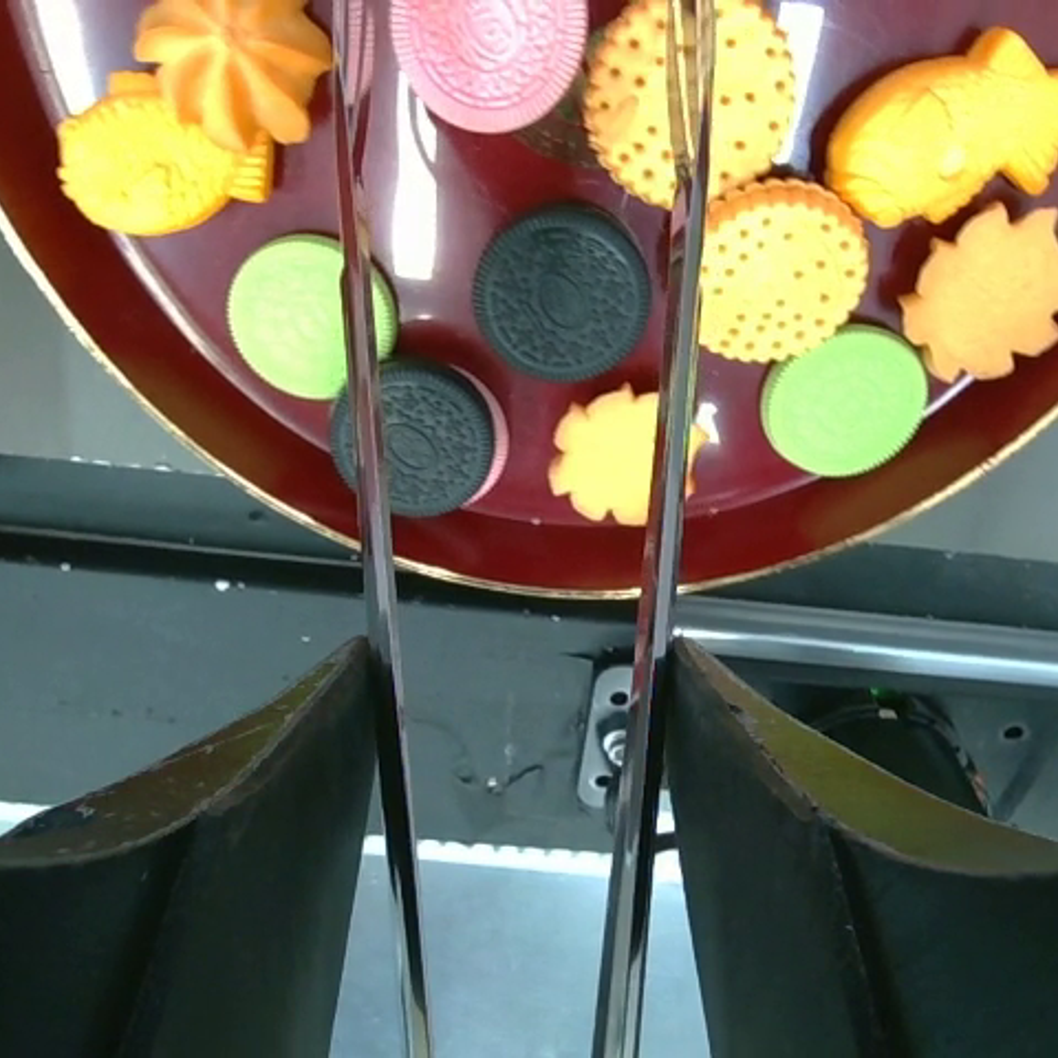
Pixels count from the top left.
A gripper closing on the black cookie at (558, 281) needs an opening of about 4.4 centimetres.
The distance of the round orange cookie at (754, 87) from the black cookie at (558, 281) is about 6.3 centimetres.
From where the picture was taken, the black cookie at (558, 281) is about 21.9 centimetres away.
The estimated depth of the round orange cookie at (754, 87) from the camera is 19.6 centimetres.
